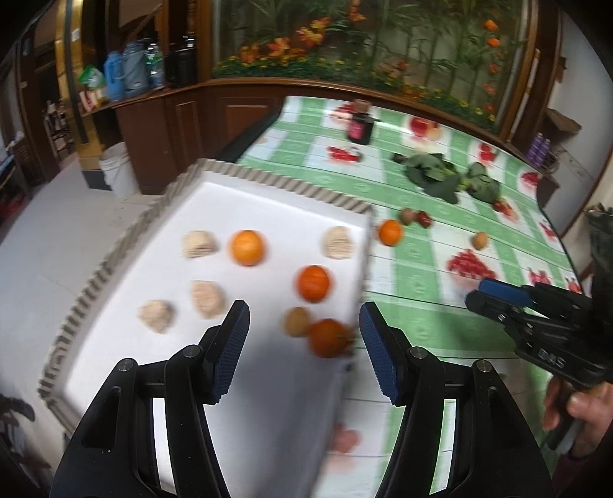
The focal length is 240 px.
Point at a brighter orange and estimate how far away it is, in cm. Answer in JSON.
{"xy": [248, 248], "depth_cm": 20.6}
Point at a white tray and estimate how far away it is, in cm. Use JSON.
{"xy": [271, 428], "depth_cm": 13.6}
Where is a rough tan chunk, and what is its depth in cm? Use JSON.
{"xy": [207, 296], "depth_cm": 17.9}
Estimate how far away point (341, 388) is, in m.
0.145
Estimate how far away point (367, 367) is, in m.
0.176
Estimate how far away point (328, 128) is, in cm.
49.0
